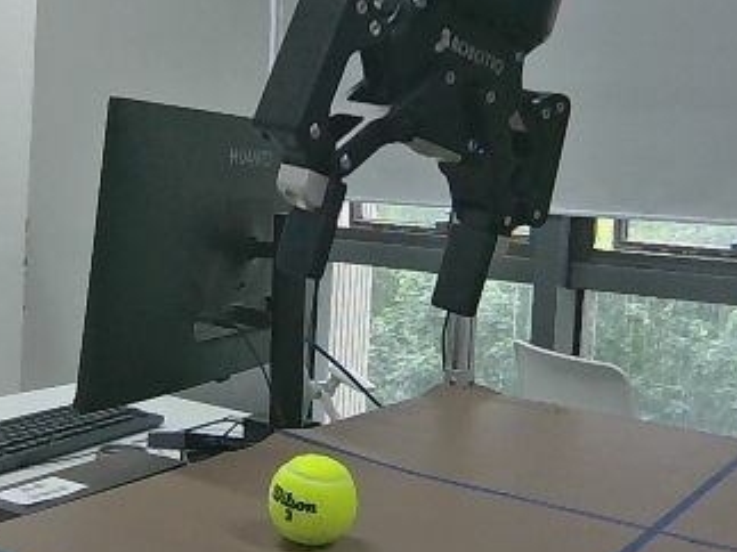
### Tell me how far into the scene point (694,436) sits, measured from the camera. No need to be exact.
About 124 centimetres from the camera.

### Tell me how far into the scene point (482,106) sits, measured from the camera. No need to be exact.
About 40 centimetres from the camera.

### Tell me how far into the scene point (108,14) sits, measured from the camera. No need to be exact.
About 249 centimetres from the camera.

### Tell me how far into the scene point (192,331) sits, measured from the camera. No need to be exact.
About 120 centimetres from the camera.

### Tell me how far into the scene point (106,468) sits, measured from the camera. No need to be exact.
About 110 centimetres from the camera.

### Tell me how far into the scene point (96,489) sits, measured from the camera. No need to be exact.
About 103 centimetres from the camera.

